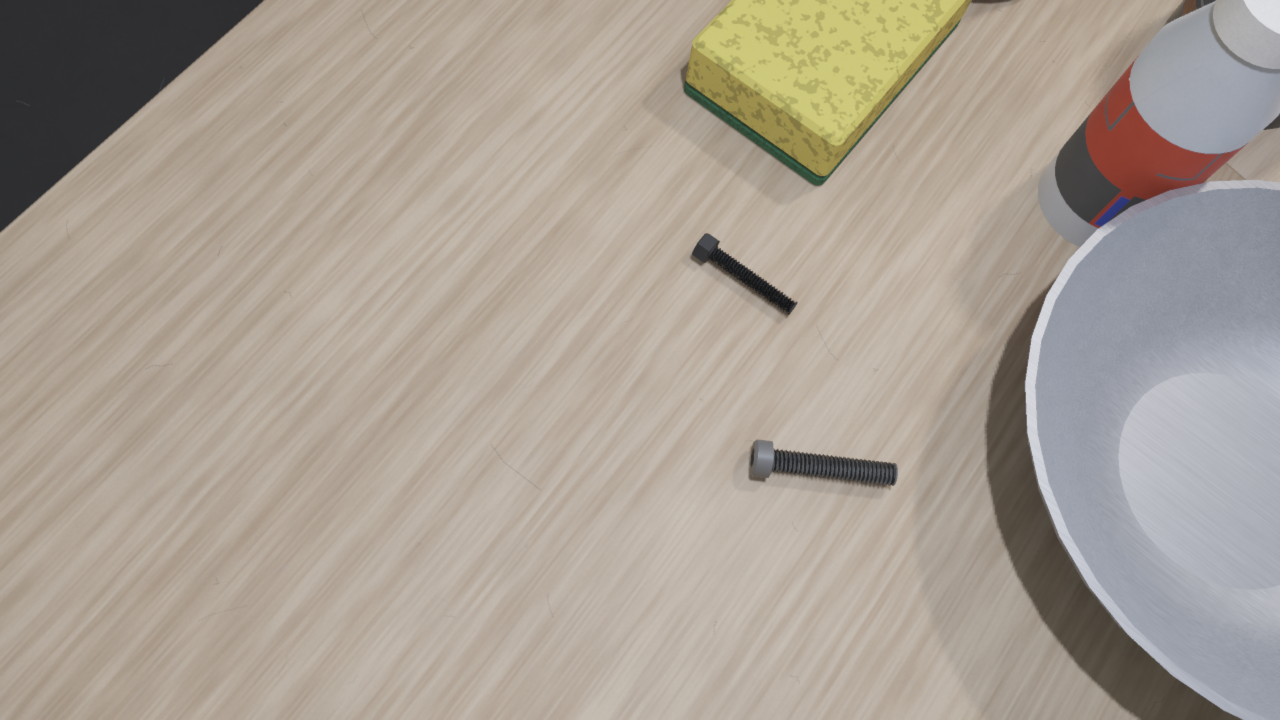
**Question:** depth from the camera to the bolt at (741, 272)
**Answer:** 37.3 cm.

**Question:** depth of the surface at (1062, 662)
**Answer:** 33.9 cm.

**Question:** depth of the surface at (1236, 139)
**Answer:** 32.3 cm.

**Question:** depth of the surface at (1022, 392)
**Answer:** 37.2 cm.

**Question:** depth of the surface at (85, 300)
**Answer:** 35.8 cm.

